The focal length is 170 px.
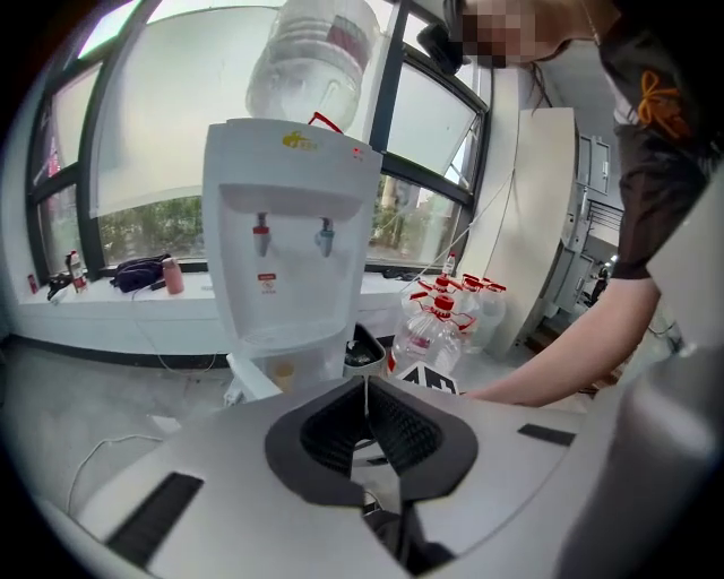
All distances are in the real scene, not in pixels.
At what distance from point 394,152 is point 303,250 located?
971 mm

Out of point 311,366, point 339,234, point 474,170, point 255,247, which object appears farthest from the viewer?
point 474,170

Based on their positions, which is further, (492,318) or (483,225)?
(483,225)

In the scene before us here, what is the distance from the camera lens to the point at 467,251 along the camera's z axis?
129.5cm

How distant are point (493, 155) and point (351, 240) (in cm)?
152.4

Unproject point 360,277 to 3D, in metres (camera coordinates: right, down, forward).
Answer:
(-0.012, -0.033, 0.387)

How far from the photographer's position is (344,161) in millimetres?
250

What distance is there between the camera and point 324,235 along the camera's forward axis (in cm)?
28.3

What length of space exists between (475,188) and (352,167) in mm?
1394

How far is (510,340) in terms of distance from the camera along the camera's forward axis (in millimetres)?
973

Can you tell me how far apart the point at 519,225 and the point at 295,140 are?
1360 mm

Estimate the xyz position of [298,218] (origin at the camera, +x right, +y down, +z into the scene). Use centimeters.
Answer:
(-11.7, -12.8, 27.3)

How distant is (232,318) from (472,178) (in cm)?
168.9

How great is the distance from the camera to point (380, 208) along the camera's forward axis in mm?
1021

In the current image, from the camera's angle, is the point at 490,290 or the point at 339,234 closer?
the point at 339,234

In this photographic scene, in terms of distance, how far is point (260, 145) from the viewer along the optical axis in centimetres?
18.2

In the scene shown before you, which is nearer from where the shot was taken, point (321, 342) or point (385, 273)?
point (321, 342)

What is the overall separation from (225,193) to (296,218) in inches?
4.80

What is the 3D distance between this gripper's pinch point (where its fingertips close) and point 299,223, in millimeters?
273

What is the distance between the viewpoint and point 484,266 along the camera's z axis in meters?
1.163

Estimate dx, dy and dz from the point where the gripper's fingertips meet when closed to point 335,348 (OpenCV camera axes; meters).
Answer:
(-0.106, 0.132, 0.427)

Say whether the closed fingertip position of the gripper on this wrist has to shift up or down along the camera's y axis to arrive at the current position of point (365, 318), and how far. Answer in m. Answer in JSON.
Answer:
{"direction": "down", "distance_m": 0.081}

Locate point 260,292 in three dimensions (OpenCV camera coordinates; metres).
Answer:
(-0.210, 0.001, 0.312)

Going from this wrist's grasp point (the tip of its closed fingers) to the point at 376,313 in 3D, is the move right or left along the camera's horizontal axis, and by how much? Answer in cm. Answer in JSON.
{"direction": "right", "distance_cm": 4.7}

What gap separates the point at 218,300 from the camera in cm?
25.6

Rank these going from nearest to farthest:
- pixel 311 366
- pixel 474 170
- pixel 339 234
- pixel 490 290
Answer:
pixel 339 234, pixel 311 366, pixel 490 290, pixel 474 170

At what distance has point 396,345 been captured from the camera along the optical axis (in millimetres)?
657
